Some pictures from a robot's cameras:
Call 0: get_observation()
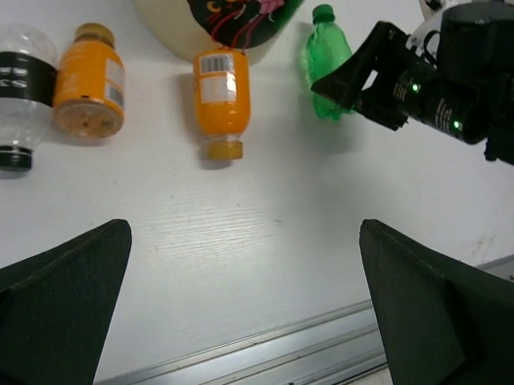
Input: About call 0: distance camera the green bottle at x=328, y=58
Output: 494 mm
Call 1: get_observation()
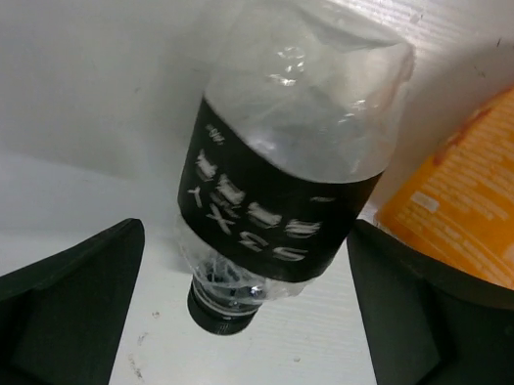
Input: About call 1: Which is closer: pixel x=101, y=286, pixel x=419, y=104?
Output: Pixel x=101, y=286
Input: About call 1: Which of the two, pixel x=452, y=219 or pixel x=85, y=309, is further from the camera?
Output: Pixel x=452, y=219
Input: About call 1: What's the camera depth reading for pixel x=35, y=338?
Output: 81 mm
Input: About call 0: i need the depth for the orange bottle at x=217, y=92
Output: 398 mm
